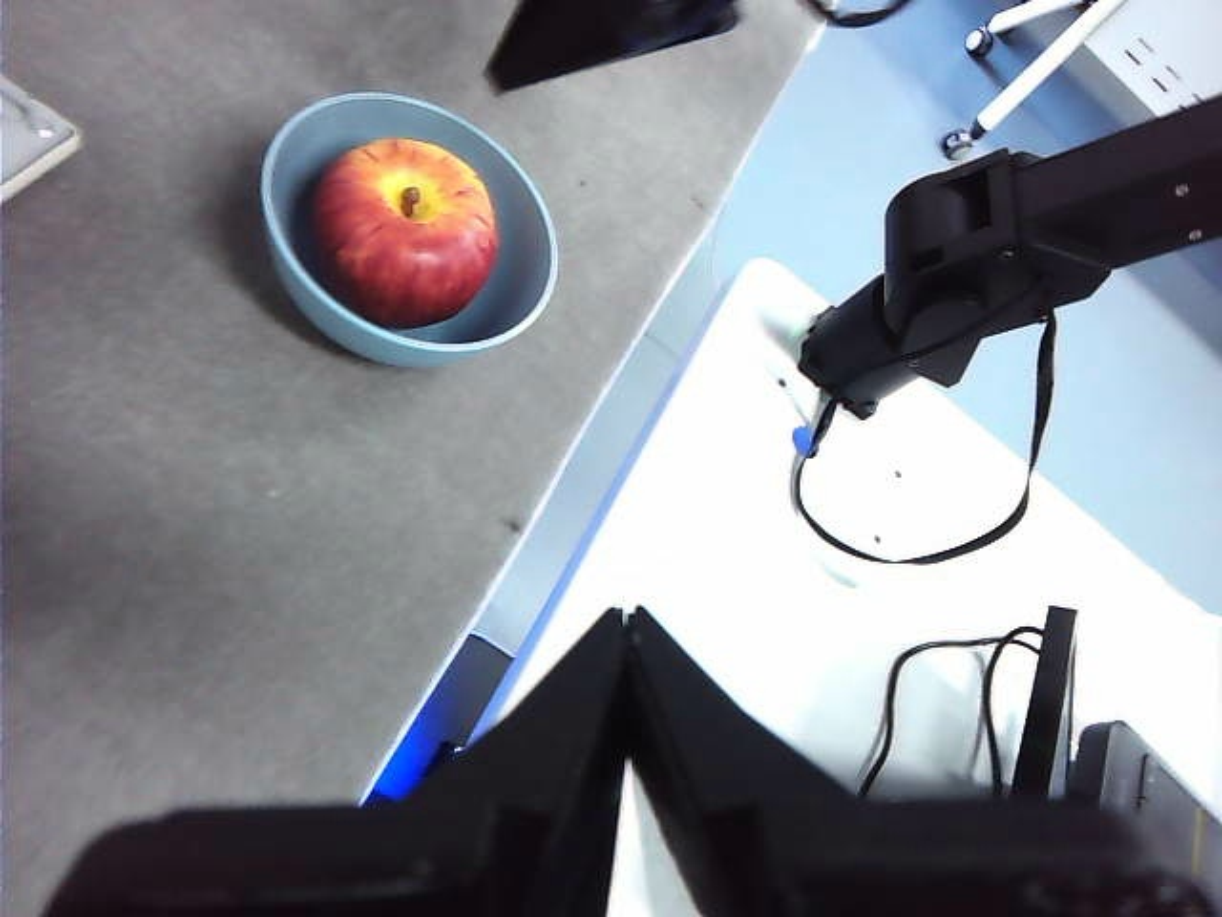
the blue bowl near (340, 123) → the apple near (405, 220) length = 6 cm
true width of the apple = 7 cm
